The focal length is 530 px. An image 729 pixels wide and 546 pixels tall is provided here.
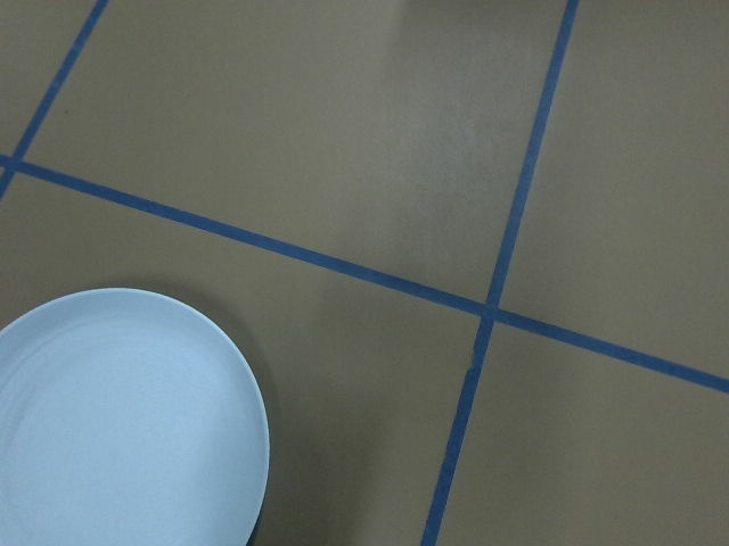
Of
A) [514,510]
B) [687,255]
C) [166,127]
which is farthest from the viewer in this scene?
[166,127]

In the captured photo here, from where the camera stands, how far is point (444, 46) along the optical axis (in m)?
0.456

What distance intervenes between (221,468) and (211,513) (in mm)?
30

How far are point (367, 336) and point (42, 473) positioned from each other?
24.7 centimetres

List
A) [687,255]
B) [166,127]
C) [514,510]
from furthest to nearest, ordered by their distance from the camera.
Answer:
[166,127]
[687,255]
[514,510]

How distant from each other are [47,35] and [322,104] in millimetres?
253

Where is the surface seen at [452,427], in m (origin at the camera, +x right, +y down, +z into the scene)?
(0.062, 0.112, 0.378)

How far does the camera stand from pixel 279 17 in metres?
0.464

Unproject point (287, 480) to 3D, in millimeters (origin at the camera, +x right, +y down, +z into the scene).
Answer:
(-55, 147, 369)

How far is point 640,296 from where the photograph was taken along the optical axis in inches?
15.83

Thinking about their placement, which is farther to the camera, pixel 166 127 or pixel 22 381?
pixel 166 127

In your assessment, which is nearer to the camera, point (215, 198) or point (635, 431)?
point (635, 431)

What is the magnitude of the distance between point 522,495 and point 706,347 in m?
0.178

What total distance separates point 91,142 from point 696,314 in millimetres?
498

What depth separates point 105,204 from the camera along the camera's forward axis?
16.55 inches

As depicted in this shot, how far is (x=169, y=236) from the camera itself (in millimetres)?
414

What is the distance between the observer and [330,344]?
393mm

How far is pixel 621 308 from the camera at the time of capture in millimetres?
400

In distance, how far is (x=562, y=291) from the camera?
0.402 metres

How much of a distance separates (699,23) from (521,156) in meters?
0.213

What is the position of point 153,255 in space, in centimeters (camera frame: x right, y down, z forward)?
(-16.5, -1.2, 41.0)

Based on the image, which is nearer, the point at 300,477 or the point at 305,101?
the point at 300,477

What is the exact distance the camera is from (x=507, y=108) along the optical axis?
44.1 cm
